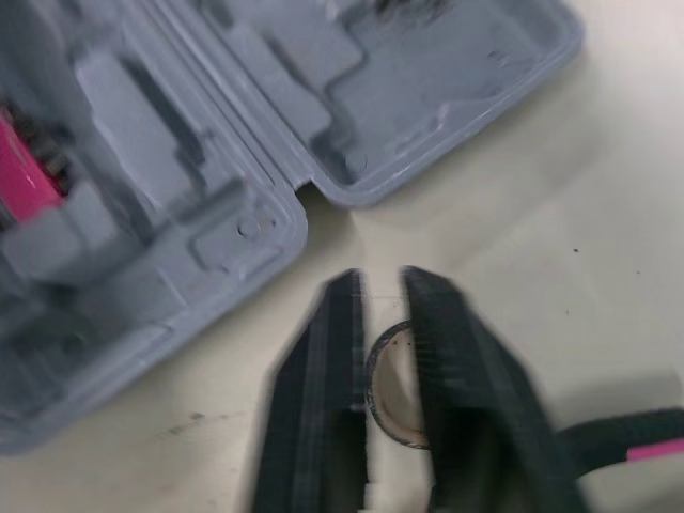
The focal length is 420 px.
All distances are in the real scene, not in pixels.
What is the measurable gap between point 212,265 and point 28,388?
0.231 ft

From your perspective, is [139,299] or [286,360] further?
[139,299]

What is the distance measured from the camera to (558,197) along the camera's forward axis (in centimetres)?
17.1

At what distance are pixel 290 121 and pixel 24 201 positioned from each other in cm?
9.7

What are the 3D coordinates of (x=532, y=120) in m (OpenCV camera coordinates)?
(0.080, -0.058, 0.175)

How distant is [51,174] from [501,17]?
192 millimetres

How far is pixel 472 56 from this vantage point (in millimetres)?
177

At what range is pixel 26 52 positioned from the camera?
161mm

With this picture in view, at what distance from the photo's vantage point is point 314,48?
0.172 metres

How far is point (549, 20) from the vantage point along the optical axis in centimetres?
17.0

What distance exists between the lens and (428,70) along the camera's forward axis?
0.177 metres

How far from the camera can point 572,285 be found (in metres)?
0.164

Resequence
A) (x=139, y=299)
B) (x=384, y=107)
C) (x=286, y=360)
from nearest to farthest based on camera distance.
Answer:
(x=286, y=360) → (x=139, y=299) → (x=384, y=107)

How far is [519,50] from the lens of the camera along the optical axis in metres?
0.177

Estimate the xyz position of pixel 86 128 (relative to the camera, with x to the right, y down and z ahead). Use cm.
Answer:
(-9.6, -4.8, 15.5)

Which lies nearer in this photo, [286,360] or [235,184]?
[286,360]

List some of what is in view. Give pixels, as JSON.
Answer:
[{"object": "tape roll", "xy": [392, 401]}]

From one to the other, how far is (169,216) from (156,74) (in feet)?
0.189
